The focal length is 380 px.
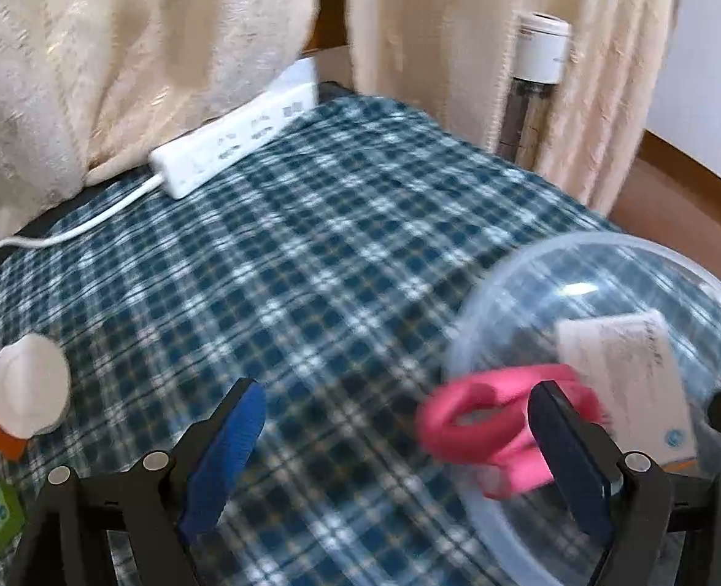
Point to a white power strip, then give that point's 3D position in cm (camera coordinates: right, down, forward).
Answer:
(233, 139), at (-11.9, -13.8, 31.3)

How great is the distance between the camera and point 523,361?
185 mm

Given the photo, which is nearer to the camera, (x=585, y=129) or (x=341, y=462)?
(x=341, y=462)

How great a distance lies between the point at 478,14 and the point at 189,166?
0.36m

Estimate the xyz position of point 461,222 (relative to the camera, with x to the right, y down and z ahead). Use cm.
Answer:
(7.0, -4.9, 25.3)

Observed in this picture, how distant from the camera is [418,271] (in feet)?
0.74

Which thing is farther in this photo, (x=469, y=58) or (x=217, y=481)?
(x=469, y=58)

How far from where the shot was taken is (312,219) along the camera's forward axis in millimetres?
265

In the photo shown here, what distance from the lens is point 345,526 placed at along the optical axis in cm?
14.0

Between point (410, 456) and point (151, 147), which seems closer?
point (410, 456)

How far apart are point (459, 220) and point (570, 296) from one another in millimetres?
93

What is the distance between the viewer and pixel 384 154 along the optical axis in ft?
1.04

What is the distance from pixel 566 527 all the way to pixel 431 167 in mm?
277

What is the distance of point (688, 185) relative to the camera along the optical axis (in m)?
1.54

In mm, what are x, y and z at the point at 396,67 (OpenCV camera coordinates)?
(43, -303, 443)

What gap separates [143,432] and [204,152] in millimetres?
232

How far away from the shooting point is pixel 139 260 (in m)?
0.25

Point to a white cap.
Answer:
(28, 385)

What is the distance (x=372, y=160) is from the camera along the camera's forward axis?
31.4cm
